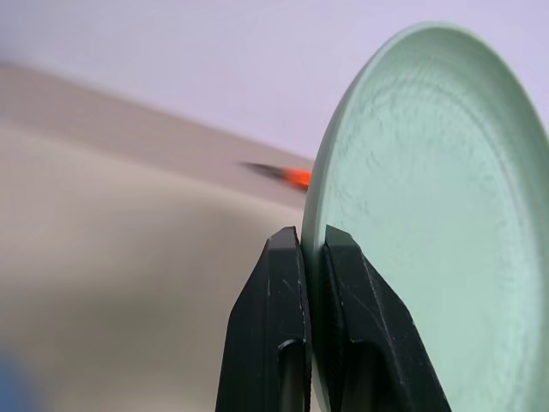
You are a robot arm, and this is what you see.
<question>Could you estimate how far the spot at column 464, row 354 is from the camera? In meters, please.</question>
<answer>0.154</answer>
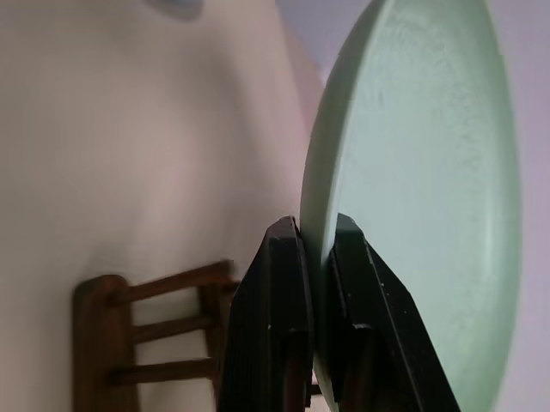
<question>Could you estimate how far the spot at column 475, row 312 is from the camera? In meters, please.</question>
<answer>0.191</answer>
